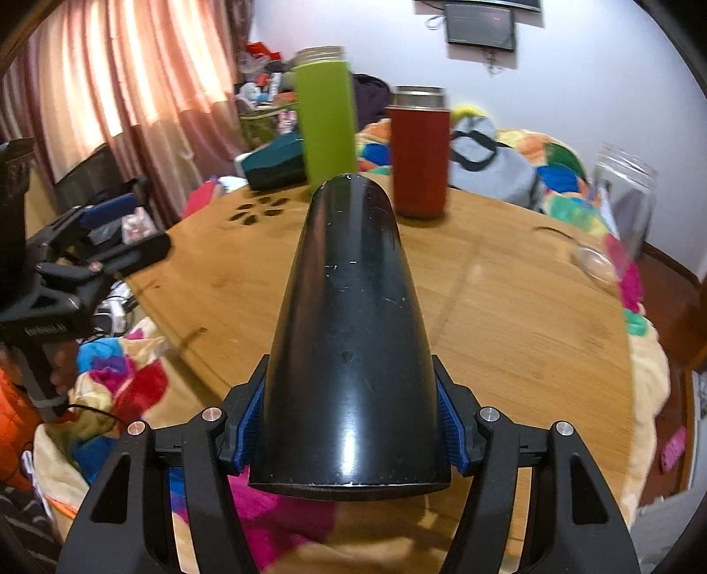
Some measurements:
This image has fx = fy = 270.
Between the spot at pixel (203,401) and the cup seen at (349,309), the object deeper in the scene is the spot at pixel (203,401).
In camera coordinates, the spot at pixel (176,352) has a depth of 16 centimeters.
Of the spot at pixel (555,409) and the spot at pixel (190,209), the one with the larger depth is the spot at pixel (190,209).
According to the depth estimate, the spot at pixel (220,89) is 138 centimeters from the camera.
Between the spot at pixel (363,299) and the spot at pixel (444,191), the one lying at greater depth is the spot at pixel (444,191).
